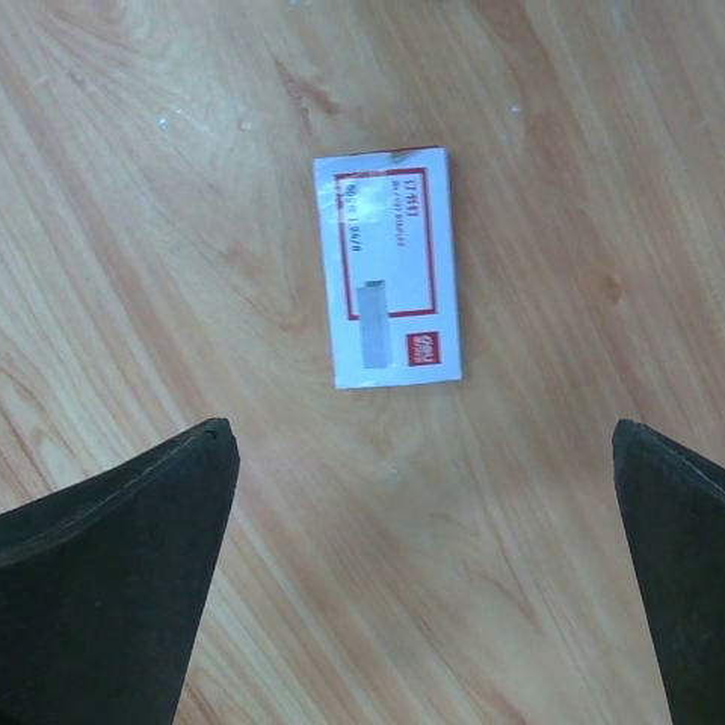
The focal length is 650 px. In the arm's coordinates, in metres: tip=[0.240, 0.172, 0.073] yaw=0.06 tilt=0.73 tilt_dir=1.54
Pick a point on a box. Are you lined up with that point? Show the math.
Box: pixel (382, 189)
Spot straight below the gripper: (396, 386)
Gap right in the image ≈ -0.003 m
Gap up in the image ≈ 0.060 m
Image right, in the arm's axes = (cos(yaw), sin(yaw)) = (cos(0.06), sin(0.06)) = (0.998, 0.060)
Image up, in the arm's axes = (-sin(yaw), cos(yaw)) = (-0.060, 0.998)
Move = gap right * image right + gap up * image up = -0.003 * (0.998, 0.060) + 0.060 * (-0.060, 0.998) = (-0.007, 0.060) m
Goal = tip + move = (0.240, 0.172) + (-0.007, 0.060) = (0.233, 0.232) m
Length of the move = sqrt((-0.007)^2 + 0.060^2) = 0.060 m
Lined up (within 0.02 m)? 0.060 >= 0.02, so no
